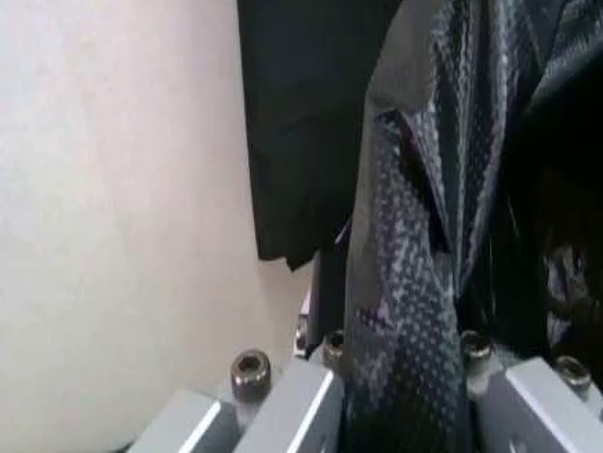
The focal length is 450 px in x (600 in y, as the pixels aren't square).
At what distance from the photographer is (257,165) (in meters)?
0.303

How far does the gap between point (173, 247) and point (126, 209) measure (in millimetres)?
46

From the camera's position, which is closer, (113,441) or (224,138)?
(224,138)

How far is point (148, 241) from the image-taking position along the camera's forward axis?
357mm

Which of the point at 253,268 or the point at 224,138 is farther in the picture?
the point at 253,268

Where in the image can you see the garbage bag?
(403, 359)

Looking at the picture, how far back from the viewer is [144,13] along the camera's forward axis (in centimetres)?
27.5

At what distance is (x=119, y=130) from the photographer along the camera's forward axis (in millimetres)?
304

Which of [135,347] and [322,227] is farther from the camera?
[135,347]

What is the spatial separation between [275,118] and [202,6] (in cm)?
6.7

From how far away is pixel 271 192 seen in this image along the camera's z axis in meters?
0.314

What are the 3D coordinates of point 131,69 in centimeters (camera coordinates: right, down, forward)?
(-10.4, -7.2, 28.8)

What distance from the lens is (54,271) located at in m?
0.340

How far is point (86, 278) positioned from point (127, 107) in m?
0.116

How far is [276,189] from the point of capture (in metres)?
0.314

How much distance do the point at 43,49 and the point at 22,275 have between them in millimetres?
130

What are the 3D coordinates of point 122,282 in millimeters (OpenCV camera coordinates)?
(-141, 34, 367)

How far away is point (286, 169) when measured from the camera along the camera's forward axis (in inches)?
12.14
